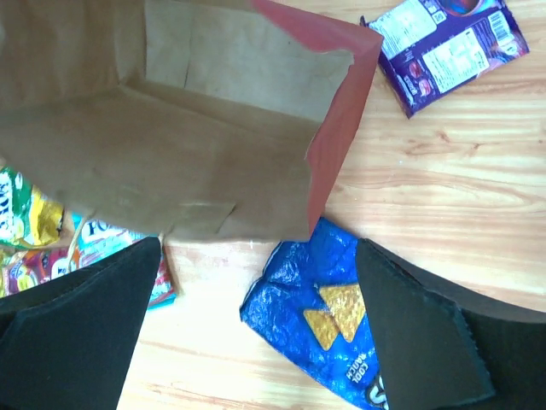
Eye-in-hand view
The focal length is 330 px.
- Judging by the picture, is the gripper right of the purple packet at (442, 43) or left of it?
- left
- Seen from the wrist camera, is moving the purple packet at (442, 43) toward the bag at (188, 120) a move to the right or to the left?
- left
- Judging by the image, which way, down or up, should the purple packet at (442, 43) go to reach the bag at (188, 120)?
- down
- Does the gripper undershoot the bag at (188, 120) with its fingertips when it advances 660 mm in its pointing direction?
- no
